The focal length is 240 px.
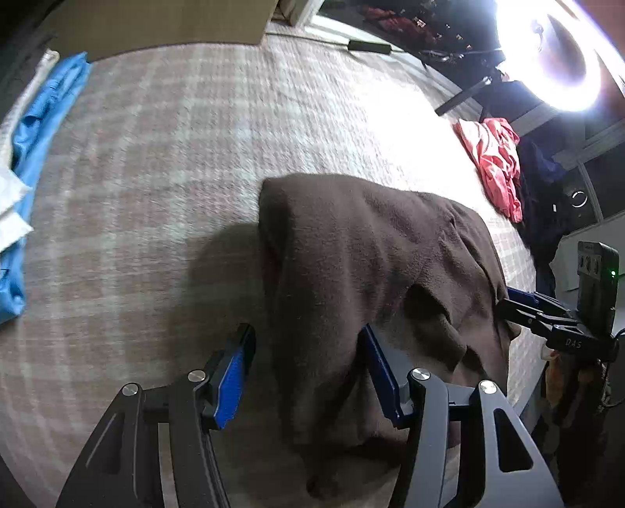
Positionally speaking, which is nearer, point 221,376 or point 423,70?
point 221,376

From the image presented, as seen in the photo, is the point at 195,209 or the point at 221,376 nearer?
the point at 221,376

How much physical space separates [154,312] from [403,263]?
0.177 meters

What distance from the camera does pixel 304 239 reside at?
0.103 metres

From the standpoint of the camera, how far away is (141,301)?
0.152 m

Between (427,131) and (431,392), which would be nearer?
(431,392)

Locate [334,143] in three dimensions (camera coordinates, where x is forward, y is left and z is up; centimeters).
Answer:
(25.4, -2.9, 13.9)

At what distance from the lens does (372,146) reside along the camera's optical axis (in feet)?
0.906

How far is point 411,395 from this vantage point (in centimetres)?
7.1

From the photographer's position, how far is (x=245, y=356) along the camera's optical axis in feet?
0.328

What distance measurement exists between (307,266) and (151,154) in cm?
19.5

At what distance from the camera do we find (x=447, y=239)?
0.465ft

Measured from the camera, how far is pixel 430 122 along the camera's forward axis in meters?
0.352

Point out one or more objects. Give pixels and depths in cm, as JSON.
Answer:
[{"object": "rough woven plaid cover", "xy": [164, 164], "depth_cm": 17.8}, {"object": "brown garment", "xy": [375, 274], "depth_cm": 11.6}]

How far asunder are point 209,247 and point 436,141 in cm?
39.6

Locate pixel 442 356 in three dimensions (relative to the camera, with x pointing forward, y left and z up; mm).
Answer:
(126, -83, -59)

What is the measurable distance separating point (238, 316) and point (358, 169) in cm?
20.0

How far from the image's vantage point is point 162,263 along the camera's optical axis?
0.165 m
